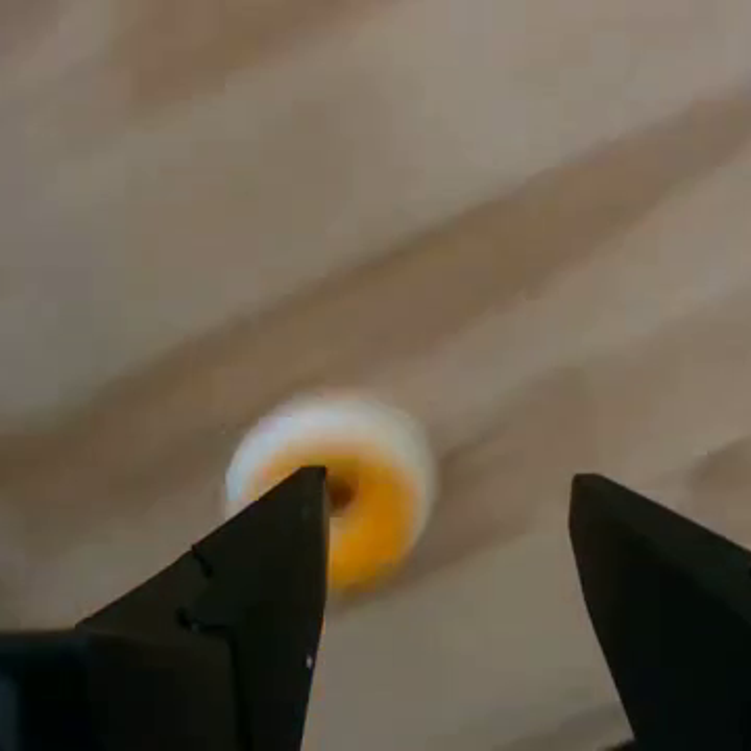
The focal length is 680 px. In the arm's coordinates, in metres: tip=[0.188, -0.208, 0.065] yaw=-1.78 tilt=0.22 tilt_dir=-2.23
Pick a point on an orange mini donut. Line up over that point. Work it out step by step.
Orange mini donut: at (343, 434)
Spot straight below the gripper: (381, 340)
Error right in the image ≈ -0.011 m
Error up in the image ≈ -0.025 m
Image right, in the arm's axes = (cos(yaw), sin(yaw)) = (cos(-1.78), sin(-1.78)) = (-0.208, -0.978)
Image up, in the arm's axes = (-sin(yaw), cos(yaw)) = (0.978, -0.208)
Move = error right * image right + error up * image up = -0.011 * (-0.208, -0.978) + (-0.025) * (0.978, -0.208) = (-0.022, 0.016) m
Goal = tip + move = (0.188, -0.208) + (-0.022, 0.016) = (0.166, -0.192) m
Distance to move = sqrt((-0.022)^2 + 0.016^2) = 0.027 m
Already lined up (within 0.02 m)? 0.027 >= 0.02, so no
